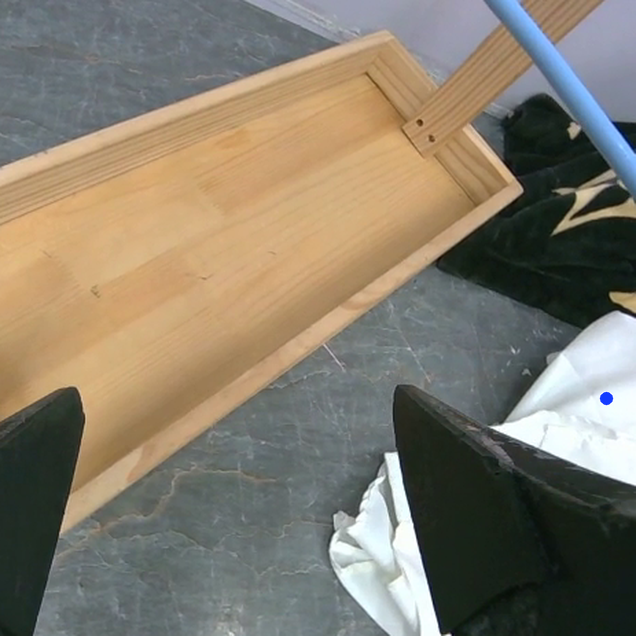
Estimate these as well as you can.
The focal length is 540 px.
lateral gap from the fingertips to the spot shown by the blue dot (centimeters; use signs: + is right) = 32
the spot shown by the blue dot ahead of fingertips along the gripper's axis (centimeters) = 16
